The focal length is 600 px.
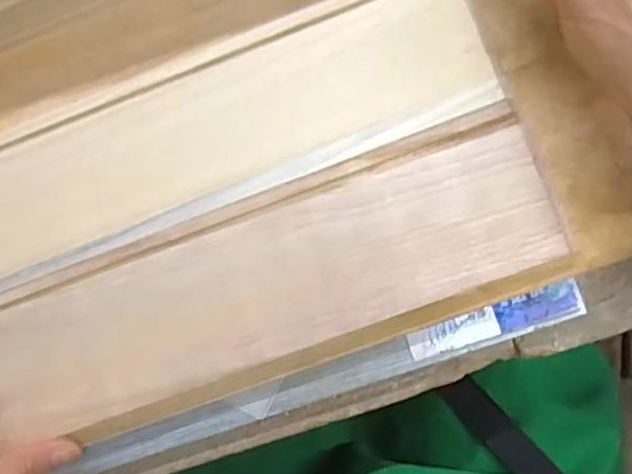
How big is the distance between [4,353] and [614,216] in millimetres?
367

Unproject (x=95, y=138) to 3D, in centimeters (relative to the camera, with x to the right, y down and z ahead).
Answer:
(-13.5, -6.0, 37.3)

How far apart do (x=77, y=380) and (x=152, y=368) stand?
0.152ft

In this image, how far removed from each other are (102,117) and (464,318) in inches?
9.91

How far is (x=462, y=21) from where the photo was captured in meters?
0.363

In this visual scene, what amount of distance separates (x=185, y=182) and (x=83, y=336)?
110 millimetres

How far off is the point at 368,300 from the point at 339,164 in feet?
0.267

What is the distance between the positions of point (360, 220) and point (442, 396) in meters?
0.162

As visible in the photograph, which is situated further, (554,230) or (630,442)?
(630,442)

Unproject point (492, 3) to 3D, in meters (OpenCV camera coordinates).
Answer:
(0.105, -0.138, 0.377)

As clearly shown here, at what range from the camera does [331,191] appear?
35.2 centimetres

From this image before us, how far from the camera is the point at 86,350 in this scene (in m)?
0.348

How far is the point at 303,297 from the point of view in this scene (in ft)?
1.129

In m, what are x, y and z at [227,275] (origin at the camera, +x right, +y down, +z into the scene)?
(-0.051, 0.023, 0.346)

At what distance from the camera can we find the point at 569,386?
41.0 cm

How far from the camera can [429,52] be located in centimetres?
36.2

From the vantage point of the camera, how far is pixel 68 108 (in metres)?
0.381

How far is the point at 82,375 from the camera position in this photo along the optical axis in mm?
347

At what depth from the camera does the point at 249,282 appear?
0.346 m
